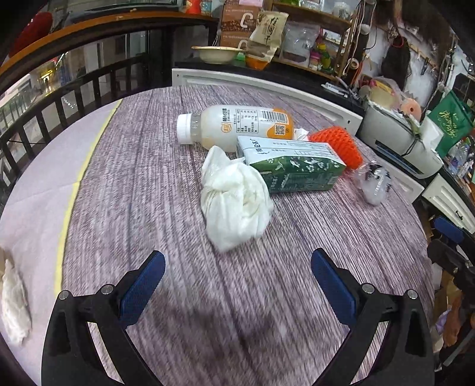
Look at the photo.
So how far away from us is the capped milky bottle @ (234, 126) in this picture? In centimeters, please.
19.3 centimeters.
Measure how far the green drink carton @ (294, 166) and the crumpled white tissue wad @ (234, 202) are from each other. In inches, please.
2.9 inches.
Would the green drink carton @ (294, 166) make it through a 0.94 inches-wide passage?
No.
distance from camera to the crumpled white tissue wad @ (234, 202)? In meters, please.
0.132 meters.
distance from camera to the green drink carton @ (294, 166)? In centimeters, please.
16.5 centimeters.
